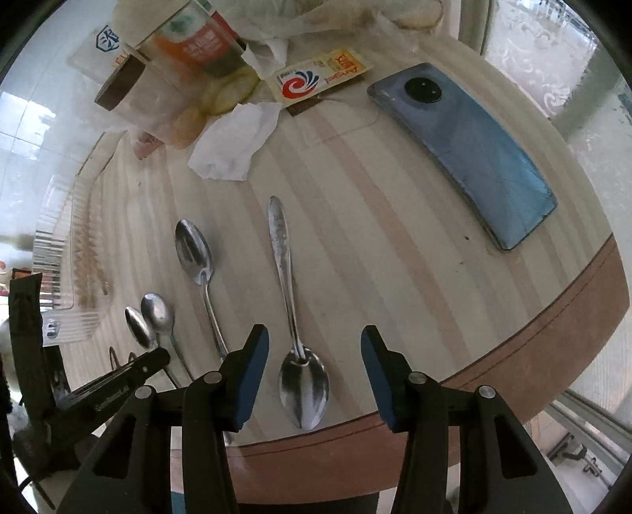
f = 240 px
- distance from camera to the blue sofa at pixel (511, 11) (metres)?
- not in view
- Depth to the surface at (215, 239), please. I need it in metres.
- about 0.182 m
- Find the distance between the spoon at pixel (303, 390) and the camera. I need it in metres.
- about 0.139 m
- How do the surface at (300, 434) and the surface at (200, 295) compare, which is closer to the camera?
- the surface at (300, 434)
